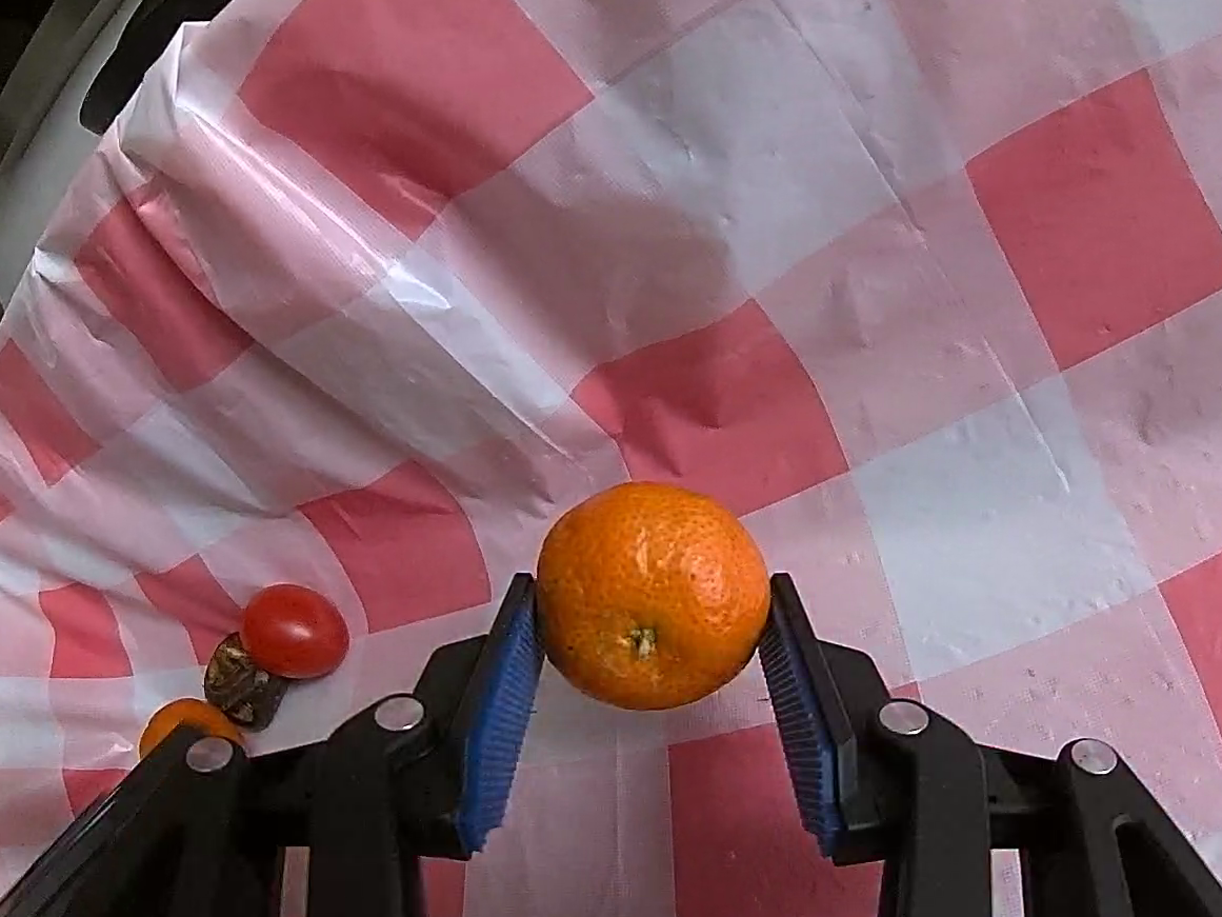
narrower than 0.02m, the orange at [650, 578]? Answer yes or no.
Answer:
no
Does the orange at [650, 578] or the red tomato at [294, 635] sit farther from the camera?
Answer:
red tomato
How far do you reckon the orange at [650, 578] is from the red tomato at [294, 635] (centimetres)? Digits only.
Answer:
15.9
